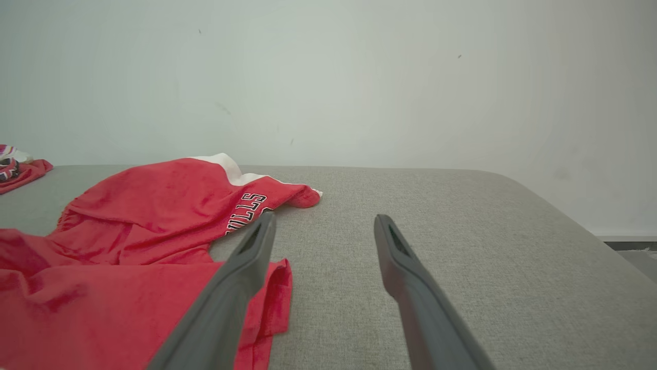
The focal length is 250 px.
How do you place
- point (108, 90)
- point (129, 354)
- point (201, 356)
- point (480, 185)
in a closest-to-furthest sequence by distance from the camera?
1. point (201, 356)
2. point (129, 354)
3. point (480, 185)
4. point (108, 90)

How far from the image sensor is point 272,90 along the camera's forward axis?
0.573 metres

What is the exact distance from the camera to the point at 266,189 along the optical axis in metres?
0.282

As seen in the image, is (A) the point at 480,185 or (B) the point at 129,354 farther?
(A) the point at 480,185

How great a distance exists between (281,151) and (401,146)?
301mm

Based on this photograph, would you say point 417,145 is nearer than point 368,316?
No

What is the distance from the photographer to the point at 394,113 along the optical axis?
1.920 feet

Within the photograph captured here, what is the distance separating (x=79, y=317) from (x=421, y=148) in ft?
2.085

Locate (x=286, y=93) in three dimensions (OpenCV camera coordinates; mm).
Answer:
(-93, -207, 575)

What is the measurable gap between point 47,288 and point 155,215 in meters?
0.092

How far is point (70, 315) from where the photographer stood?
164 millimetres

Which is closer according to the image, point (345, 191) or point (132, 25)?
point (345, 191)

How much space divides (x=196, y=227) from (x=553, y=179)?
0.839 meters

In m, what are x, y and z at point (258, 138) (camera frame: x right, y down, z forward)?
(-0.171, -0.114, 0.627)

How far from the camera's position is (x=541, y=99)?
559 mm

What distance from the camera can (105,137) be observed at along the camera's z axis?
2.104 ft

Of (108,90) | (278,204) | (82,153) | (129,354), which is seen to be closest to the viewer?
(129,354)

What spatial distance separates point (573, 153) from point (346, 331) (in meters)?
0.771

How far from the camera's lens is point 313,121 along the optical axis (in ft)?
1.976

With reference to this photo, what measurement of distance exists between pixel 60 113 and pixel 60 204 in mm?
495

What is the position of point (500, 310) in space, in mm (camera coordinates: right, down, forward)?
(142, 103, 203)

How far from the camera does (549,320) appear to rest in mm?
196

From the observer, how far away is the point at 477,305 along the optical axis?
20.6 cm
